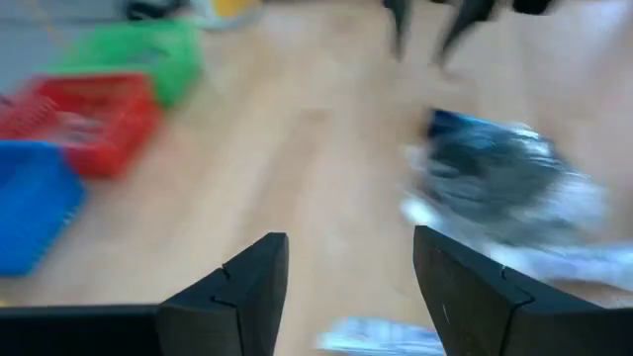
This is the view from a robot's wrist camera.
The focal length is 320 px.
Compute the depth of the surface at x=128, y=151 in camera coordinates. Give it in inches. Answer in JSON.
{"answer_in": 13.5}
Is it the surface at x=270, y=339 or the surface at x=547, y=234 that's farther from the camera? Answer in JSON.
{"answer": "surface at x=547, y=234"}
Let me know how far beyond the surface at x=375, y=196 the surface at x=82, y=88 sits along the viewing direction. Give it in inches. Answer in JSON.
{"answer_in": 3.4}
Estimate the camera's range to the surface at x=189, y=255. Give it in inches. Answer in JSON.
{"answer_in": 10.2}
